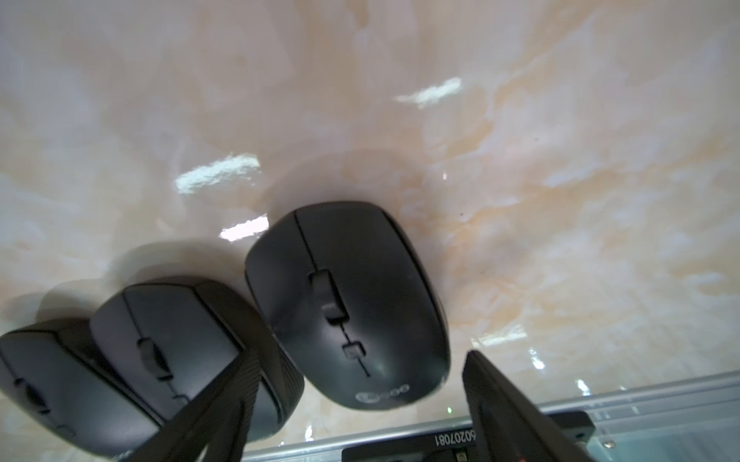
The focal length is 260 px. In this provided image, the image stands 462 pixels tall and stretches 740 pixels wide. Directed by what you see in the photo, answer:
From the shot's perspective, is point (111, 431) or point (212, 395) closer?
point (212, 395)

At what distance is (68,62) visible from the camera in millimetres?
62

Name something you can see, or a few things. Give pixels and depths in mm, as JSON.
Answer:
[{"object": "end black mouse", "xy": [344, 304], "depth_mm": 76}]

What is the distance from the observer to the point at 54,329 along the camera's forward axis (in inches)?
3.97

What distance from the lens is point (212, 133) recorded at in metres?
0.072

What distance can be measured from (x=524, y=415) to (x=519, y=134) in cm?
6.9

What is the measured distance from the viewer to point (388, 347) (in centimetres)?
8.2

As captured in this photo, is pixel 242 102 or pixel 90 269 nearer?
pixel 242 102

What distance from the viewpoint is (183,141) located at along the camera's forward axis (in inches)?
2.86

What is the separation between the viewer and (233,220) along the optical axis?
8.8 centimetres

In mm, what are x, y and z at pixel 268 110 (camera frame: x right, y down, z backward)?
(-25, -28, -69)

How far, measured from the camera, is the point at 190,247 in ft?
0.307

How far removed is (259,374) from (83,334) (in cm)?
7.5

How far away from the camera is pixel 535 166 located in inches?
3.17

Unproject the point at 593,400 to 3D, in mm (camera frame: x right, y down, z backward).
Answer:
(163, 117, -181)

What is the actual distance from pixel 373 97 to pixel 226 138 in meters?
0.042

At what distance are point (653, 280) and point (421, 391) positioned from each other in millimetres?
111

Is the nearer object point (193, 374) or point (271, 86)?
point (271, 86)
